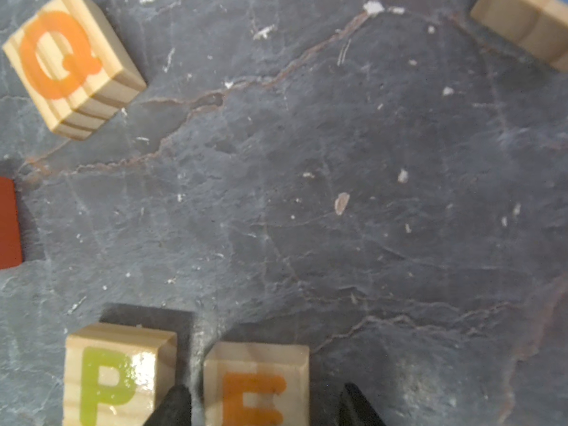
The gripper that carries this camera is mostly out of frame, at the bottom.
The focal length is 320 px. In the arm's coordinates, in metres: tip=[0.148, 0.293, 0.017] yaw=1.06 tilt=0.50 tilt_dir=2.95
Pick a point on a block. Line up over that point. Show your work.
Block: at (256, 376)
Spot straight below the gripper: (268, 411)
Error right in the image ≈ -0.002 m
Error up in the image ≈ 0.012 m
Image right, in the arm's axes = (cos(yaw), sin(yaw)) = (cos(1.06), sin(1.06)) = (0.489, 0.872)
Image up, in the arm's axes = (-sin(yaw), cos(yaw)) = (-0.872, 0.489)
Move = error right × image right + error up × image up = -0.002 × (0.489, 0.872) + 0.012 × (-0.872, 0.489) = (-0.011, 0.004) m
New position = tip + move = (0.148, 0.293) + (-0.011, 0.004) = (0.137, 0.297) m
Distance to move = √((-0.011)² + 0.004²) = 0.012 m
Already lined up (within 0.02 m)? 0.012 < 0.02, so yes
